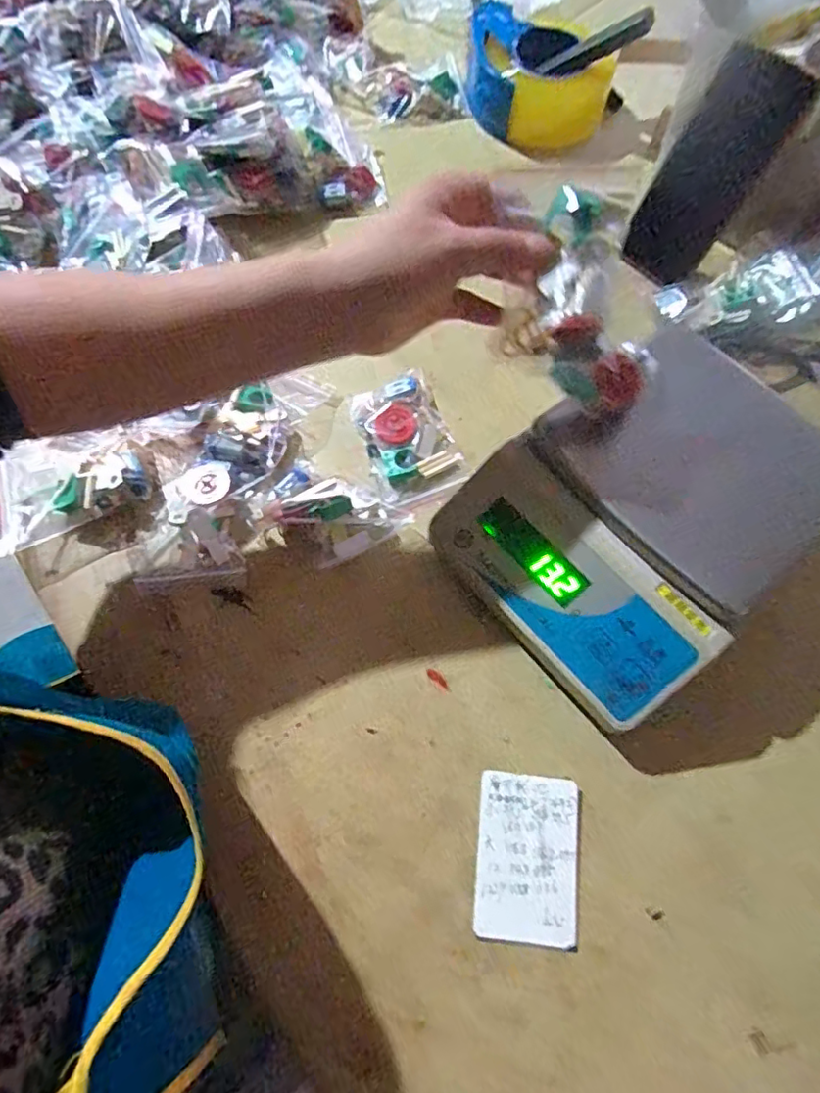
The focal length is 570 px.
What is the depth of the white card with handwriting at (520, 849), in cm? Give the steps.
Opposite edges: (536, 775), (526, 945)
Real size: about 10.3 cm
Size in pixels = sqrt((536 - 526)^2 + (945 - 775)^2) = 170 px
Distance = focal length * real size / size in pixels = 570 * 10.3 / 170 = 34.5 cm
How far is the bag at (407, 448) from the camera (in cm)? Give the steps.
Opposite edges: (380, 388), (431, 497)
Real size: about 9.7 cm
Size in pixels = sqrt((431 - 380)^2 + (497 - 388)^2) = 120 px
Distance = focal length * real size / size in pixels = 570 * 9.7 / 120 = 46.1 cm
